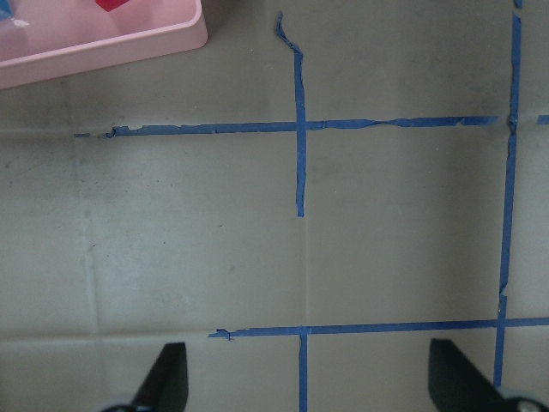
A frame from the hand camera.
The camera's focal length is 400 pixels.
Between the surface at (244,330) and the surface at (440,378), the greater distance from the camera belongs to the surface at (244,330).
